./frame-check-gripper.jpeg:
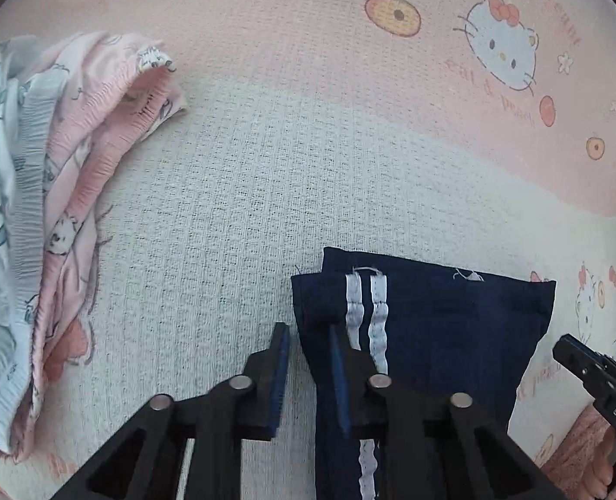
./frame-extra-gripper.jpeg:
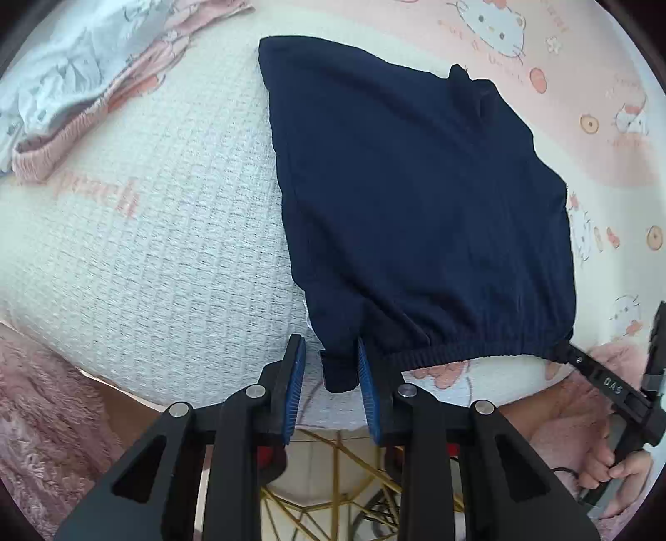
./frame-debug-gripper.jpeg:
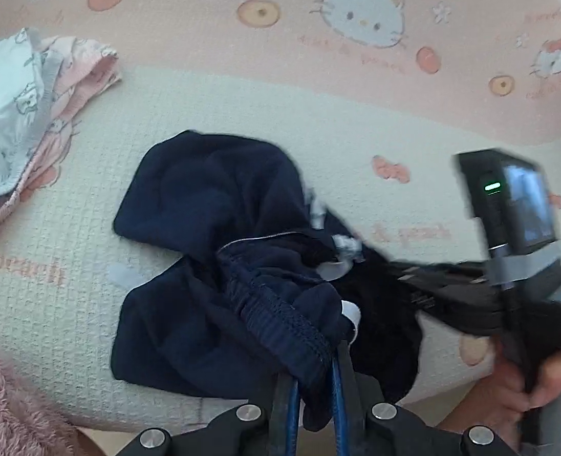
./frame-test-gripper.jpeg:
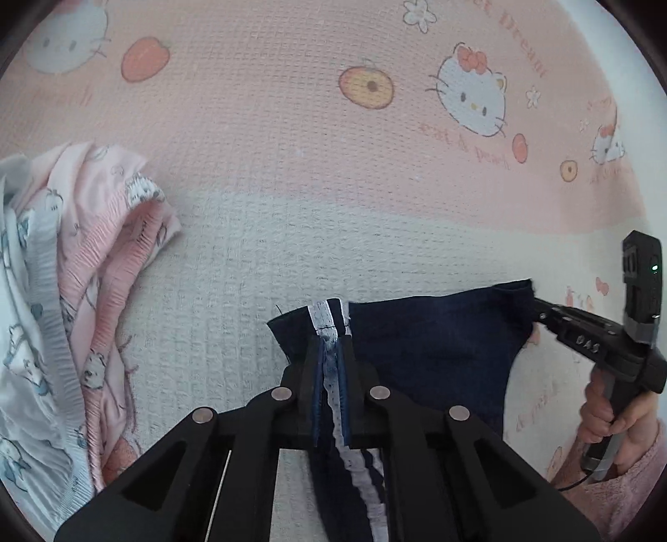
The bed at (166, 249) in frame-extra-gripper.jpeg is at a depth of 13 centimetres.
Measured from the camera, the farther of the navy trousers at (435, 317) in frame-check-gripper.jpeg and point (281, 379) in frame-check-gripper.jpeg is the navy trousers at (435, 317) in frame-check-gripper.jpeg.
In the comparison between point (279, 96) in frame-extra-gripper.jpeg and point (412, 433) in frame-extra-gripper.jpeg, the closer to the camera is point (412, 433) in frame-extra-gripper.jpeg.
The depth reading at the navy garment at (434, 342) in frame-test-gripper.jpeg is 17 centimetres.
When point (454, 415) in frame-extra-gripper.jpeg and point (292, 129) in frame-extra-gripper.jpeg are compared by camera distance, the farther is point (292, 129) in frame-extra-gripper.jpeg.
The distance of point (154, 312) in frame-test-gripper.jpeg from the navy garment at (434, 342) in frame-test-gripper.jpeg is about 19 centimetres.
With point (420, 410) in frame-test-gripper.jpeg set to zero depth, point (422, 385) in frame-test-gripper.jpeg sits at 9 centimetres.
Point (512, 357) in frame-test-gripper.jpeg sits 20 centimetres from the camera.
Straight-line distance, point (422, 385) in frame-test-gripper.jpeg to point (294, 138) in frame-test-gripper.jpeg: 22 centimetres.
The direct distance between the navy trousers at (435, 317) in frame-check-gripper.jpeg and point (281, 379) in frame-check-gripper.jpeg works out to 11 centimetres.
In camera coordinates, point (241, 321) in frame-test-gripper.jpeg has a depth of 15 centimetres.
